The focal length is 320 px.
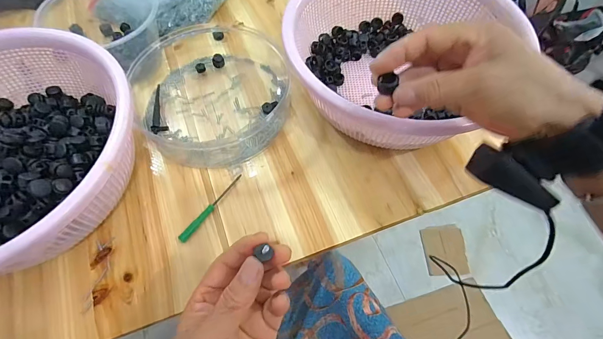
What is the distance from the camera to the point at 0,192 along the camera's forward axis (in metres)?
0.295

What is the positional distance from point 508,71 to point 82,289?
16.49 inches

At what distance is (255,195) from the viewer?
1.227 feet

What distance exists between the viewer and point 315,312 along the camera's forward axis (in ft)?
2.007

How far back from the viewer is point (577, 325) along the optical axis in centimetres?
104.8

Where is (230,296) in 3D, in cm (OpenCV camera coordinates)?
(-4.9, 8.7, 21.9)

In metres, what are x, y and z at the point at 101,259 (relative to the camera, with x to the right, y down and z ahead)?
(-0.213, 0.096, 0.340)

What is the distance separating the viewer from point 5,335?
1.007ft

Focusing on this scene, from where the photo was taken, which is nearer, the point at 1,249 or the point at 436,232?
the point at 1,249

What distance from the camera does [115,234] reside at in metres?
0.353

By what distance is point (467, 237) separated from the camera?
121.2cm

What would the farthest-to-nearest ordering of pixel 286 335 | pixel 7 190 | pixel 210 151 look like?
1. pixel 286 335
2. pixel 210 151
3. pixel 7 190

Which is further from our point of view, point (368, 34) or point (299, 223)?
point (368, 34)

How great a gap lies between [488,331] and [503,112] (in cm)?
109.9

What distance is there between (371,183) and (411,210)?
0.055 meters

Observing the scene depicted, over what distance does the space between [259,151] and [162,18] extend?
0.901 ft

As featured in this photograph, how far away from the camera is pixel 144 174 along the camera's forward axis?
0.389 m

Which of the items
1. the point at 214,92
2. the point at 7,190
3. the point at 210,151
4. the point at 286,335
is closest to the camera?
the point at 7,190

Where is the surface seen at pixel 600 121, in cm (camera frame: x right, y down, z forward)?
(19.2, -3.1, 20.5)

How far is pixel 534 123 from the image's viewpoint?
21.7 centimetres

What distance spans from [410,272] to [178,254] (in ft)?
3.072

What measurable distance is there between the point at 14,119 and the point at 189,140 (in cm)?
19.5

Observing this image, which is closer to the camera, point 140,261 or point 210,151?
point 140,261
